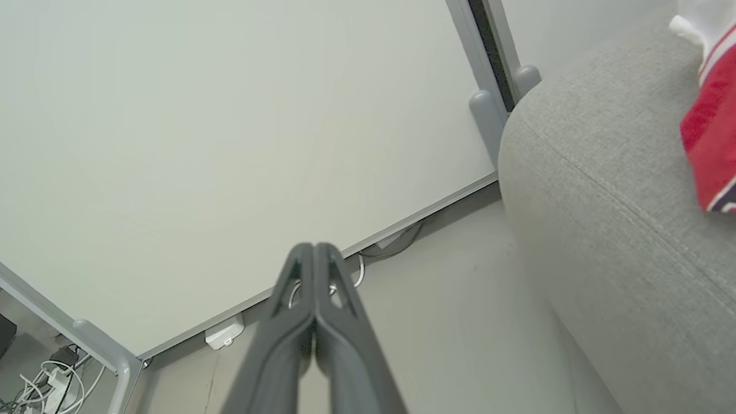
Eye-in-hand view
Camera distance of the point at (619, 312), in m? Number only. 0.282
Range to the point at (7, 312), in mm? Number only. 2057
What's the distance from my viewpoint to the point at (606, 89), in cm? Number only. 35.7
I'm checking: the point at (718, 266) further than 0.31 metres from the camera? no
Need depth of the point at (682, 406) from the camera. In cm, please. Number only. 23.5
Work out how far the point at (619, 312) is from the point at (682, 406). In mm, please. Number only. 64
